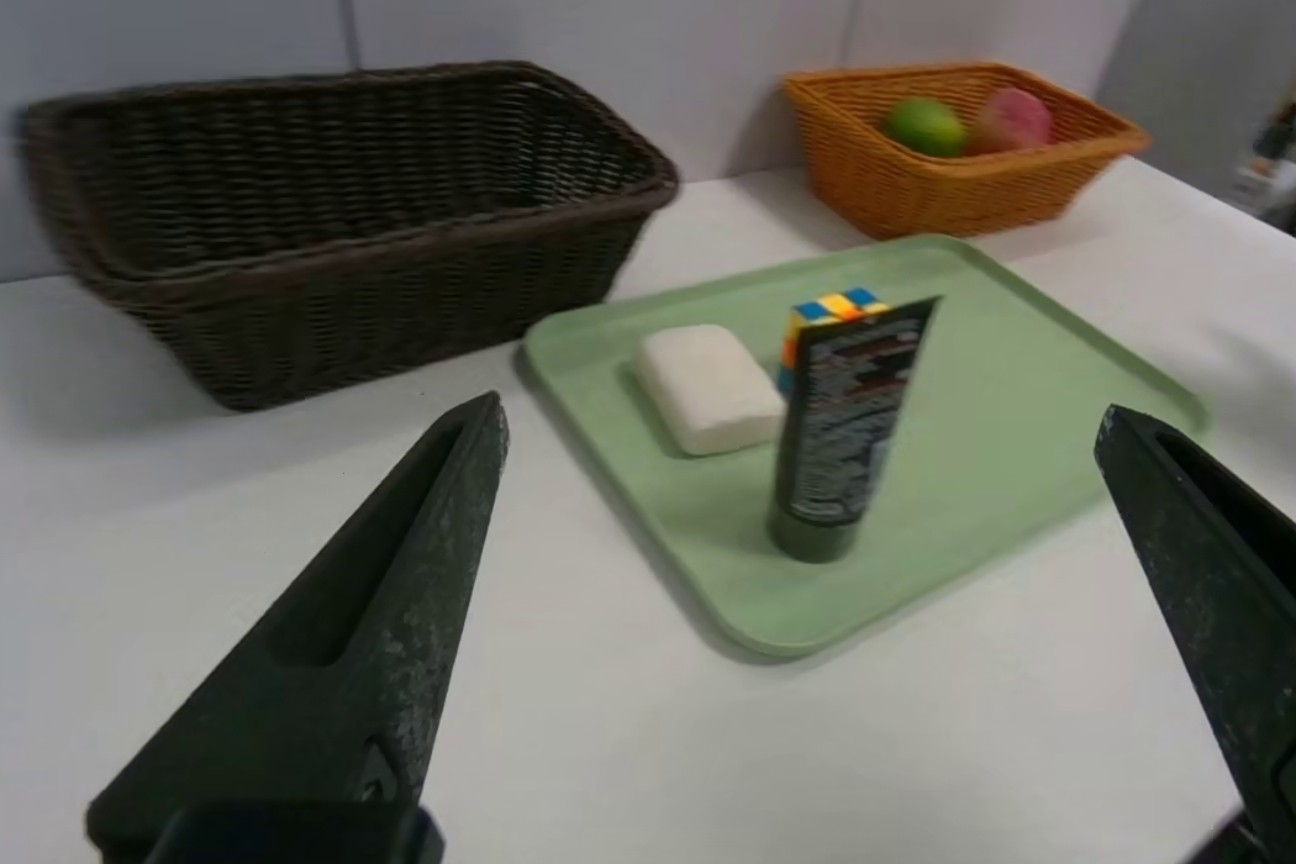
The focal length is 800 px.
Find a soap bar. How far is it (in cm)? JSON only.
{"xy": [704, 378], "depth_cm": 43.4}
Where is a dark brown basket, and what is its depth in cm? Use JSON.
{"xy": [369, 245], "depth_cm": 36.1}
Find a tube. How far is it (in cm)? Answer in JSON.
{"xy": [857, 356], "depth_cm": 32.5}
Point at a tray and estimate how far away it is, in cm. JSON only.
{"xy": [989, 477], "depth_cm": 44.8}
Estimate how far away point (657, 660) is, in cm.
33.4
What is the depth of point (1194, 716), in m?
0.349
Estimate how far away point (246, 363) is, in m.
0.379
